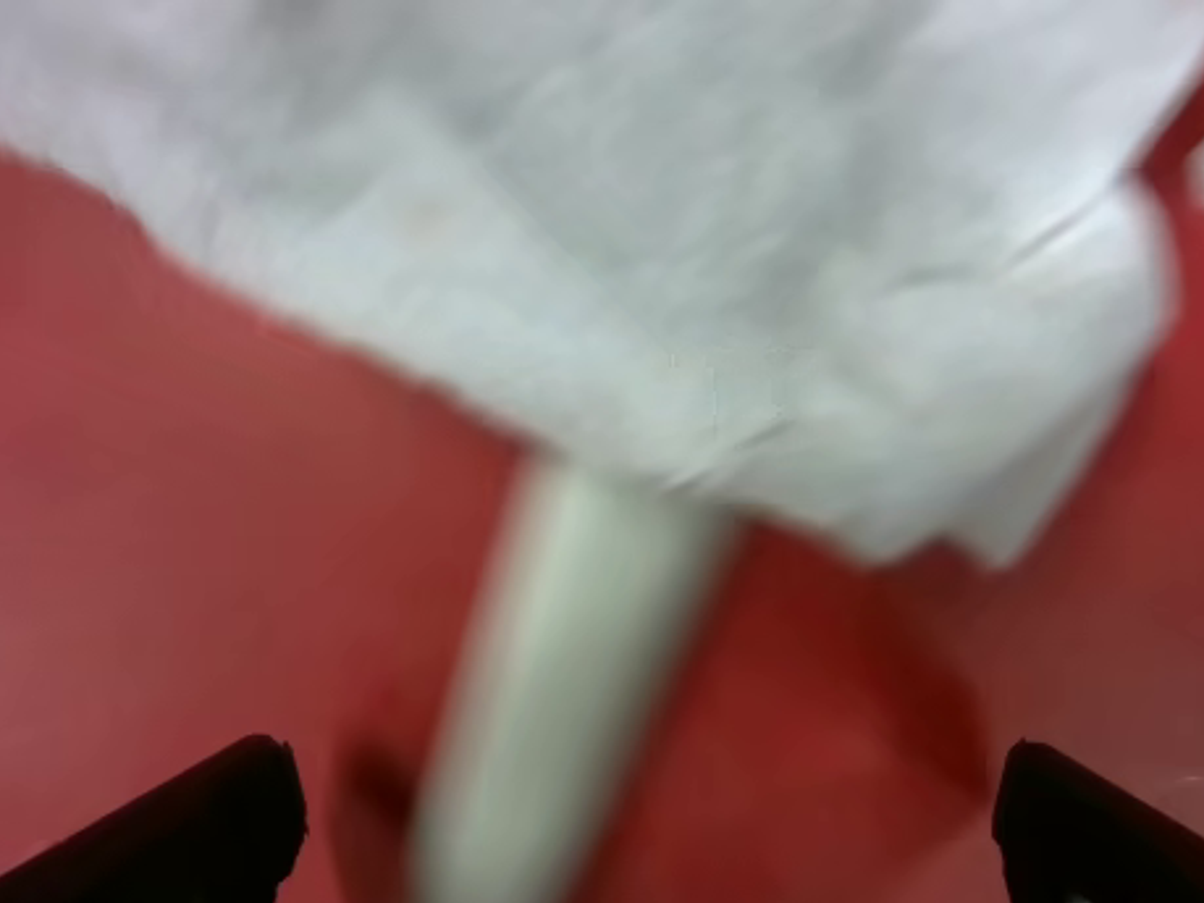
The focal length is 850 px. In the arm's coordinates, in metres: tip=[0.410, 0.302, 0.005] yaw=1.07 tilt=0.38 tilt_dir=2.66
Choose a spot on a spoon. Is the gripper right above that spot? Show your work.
Spoon: at (560, 686)
Where the gripper would land: (641, 746)
Gap right in the picture ≈ -0.011 m
Gap up in the picture ≈ 0.009 m
Picture right, in the arm's axes = (cos(yaw), sin(yaw)) = (cos(1.07), sin(1.07)) = (0.480, 0.877)
Picture up, in the arm's axes = (-sin(yaw), cos(yaw)) = (-0.877, 0.480)
Move = gap right × picture right + gap up × picture up = -0.011 × (0.480, 0.877) + 0.009 × (-0.877, 0.480) = (-0.013, -0.005) m
Target = tip + move = (0.410, 0.302) + (-0.013, -0.005) = (0.397, 0.297) m
Distance to move = √((-0.013)² + (-0.005)²) = 0.014 m
Lined up (within 0.02 m)? 0.014 < 0.02, so yes
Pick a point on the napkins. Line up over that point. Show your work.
Napkins: at (596, 237)
Where the gripper would land: (641, 746)
Gap right in the picture ≈ -0.004 m
Gap up in the picture ≈ 0.055 m
Picture right, in the arm's axes = (cos(yaw), sin(yaw)) = (cos(1.07), sin(1.07)) = (0.480, 0.877)
Picture up, in the arm's axes = (-sin(yaw), cos(yaw)) = (-0.877, 0.480)
Move = gap right × picture right + gap up × picture up = -0.004 × (0.480, 0.877) + 0.055 × (-0.877, 0.480) = (-0.050, 0.023) m
Target = tip + move = (0.410, 0.302) + (-0.050, 0.023) = (0.360, 0.325) m
Distance to move = √((-0.050)² + 0.023²) = 0.055 m
Lined up to begin with (within 0.02 m)? 0.055 ≥ 0.02, so no
